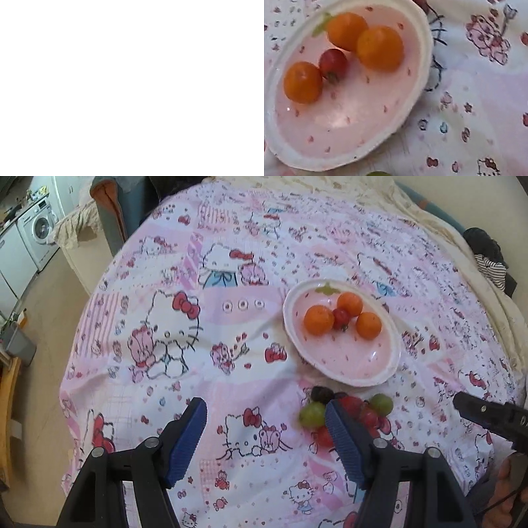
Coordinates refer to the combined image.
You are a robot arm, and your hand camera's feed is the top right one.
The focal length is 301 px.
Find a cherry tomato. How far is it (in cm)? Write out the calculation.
Location: (333, 63)
Opposite edges: (321, 72), (346, 55)
Apparent size = sqrt((346 - 321)^2 + (72 - 55)^2) = 30 px
Real size: about 3.0 cm
Depth = focal length * real size / apparent size = 301 * 3.0 / 30 = 30.1 cm
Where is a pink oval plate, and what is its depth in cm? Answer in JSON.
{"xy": [340, 141], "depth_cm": 27.4}
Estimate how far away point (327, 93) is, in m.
0.307
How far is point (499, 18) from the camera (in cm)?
22.8
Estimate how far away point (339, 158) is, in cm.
24.2
